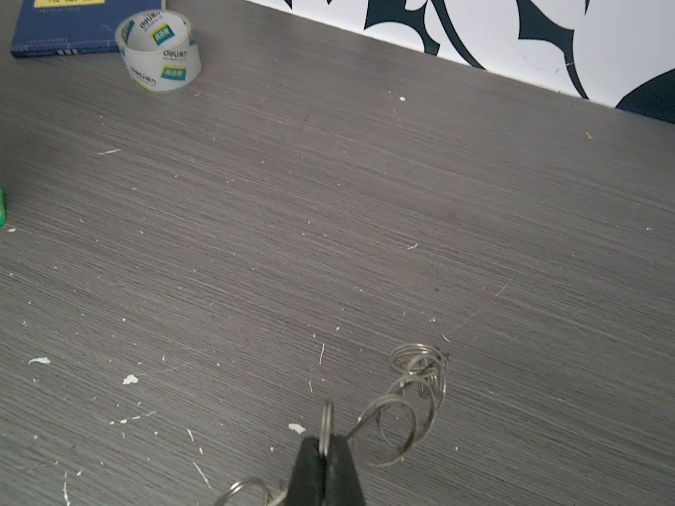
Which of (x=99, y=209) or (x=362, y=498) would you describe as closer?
(x=362, y=498)

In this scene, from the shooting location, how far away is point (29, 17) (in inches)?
18.39

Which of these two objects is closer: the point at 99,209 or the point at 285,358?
the point at 285,358

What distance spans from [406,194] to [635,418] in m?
0.268

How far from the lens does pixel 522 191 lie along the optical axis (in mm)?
418

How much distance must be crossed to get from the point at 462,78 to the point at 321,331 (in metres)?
0.397

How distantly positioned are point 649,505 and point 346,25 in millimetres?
628

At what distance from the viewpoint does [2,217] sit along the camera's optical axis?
0.336 metres

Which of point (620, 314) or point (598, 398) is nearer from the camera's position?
point (598, 398)

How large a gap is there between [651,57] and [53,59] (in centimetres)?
77.2

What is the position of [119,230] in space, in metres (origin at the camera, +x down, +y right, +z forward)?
(-0.021, -0.213, 0.345)

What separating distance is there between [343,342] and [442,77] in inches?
15.07

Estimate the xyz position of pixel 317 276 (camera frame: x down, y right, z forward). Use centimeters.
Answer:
(2.1, -2.1, 34.1)

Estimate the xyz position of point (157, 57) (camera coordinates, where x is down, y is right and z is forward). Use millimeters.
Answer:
(-210, -208, 405)

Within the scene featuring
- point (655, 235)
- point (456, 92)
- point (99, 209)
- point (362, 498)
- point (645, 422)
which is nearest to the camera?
point (362, 498)

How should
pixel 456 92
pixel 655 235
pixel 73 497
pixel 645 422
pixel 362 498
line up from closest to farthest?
pixel 362 498 → pixel 73 497 → pixel 645 422 → pixel 655 235 → pixel 456 92

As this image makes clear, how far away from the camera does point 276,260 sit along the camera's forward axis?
13.59 inches

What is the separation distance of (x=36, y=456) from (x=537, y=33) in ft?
2.245

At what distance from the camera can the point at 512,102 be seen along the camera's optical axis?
0.494 metres

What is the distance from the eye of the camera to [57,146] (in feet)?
1.268

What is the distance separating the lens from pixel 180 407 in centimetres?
27.7

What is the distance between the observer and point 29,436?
258mm

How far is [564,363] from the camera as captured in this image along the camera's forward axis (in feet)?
1.065
